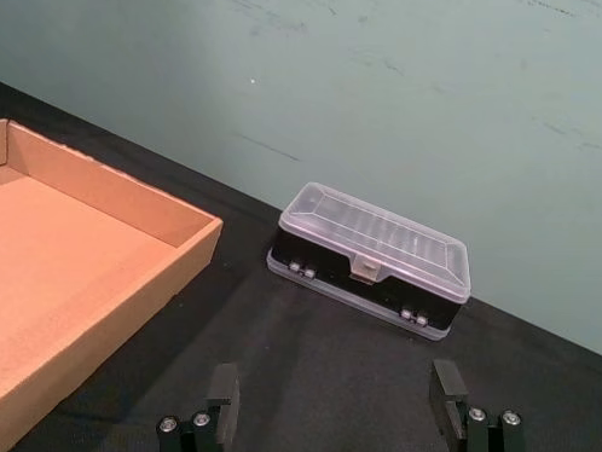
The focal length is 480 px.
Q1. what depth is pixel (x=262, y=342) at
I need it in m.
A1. Close to 0.315 metres.

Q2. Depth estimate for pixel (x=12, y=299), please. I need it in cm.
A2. That's 27.4 centimetres.

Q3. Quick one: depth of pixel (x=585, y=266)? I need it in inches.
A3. It's roughly 25.7 inches from the lens.

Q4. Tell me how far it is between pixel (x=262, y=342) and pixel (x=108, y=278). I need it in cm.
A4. I'd say 11.1 centimetres.

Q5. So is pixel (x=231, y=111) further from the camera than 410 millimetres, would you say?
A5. yes

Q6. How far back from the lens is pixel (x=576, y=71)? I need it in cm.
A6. 57.1 centimetres.

